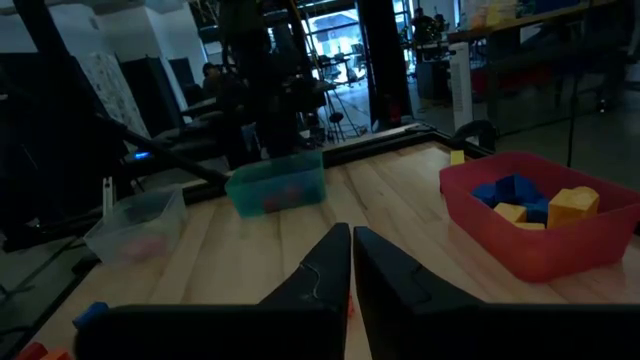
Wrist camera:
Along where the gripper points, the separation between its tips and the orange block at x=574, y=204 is 189 mm.
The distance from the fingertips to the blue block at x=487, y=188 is 399 mm.
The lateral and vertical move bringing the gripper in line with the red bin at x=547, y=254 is 196 mm to the right and 111 mm down.
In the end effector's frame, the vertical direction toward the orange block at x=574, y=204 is down.
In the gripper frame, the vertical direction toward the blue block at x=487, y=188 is down.
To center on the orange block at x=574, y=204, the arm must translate right.
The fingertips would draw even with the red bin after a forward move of 159 mm.
